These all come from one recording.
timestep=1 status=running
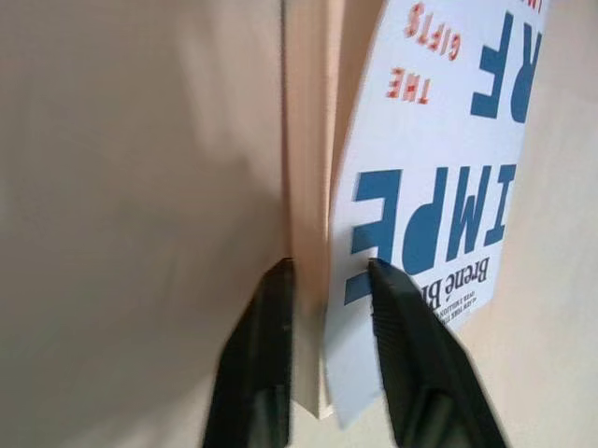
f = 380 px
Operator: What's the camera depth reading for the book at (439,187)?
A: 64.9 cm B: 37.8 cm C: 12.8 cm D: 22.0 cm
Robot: C
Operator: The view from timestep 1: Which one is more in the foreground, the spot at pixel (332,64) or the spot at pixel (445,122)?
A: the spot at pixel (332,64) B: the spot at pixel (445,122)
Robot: A
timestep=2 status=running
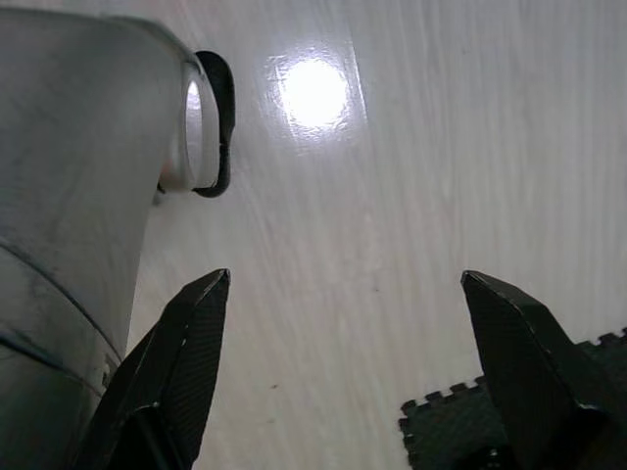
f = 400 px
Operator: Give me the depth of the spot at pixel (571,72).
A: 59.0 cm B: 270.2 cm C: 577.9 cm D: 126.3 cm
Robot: A
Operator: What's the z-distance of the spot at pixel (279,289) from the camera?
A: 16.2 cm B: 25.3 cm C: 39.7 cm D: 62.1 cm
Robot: D
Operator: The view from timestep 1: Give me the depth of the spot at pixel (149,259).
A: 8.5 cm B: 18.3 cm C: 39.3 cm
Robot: A
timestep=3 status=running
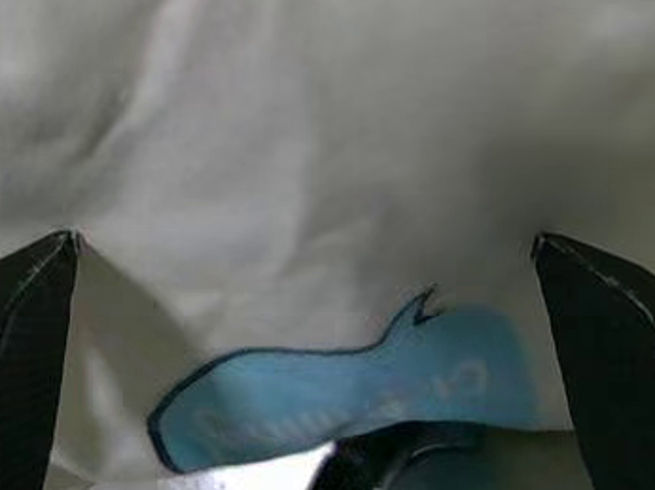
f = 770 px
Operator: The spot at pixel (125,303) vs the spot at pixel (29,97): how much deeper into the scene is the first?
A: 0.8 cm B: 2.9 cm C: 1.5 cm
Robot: B
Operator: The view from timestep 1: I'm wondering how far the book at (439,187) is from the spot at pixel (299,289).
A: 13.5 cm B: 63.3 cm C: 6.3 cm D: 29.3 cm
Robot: C
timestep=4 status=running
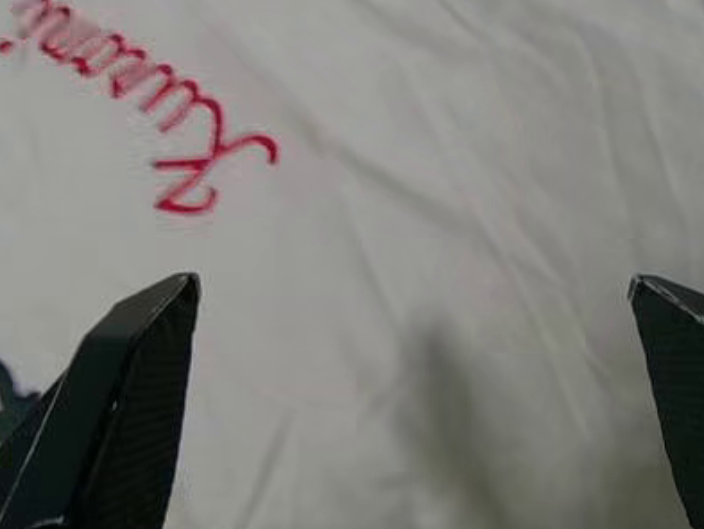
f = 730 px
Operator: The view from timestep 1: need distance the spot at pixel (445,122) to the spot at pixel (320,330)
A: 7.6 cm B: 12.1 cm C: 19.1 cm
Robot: A
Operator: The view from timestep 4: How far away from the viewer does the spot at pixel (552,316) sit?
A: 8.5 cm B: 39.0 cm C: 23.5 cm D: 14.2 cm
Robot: C
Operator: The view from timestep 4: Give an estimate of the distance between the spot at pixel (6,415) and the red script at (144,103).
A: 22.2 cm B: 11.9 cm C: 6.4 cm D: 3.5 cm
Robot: B
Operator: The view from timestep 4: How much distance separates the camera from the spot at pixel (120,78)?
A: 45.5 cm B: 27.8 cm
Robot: B
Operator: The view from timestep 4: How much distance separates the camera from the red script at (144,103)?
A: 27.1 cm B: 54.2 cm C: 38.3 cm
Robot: A
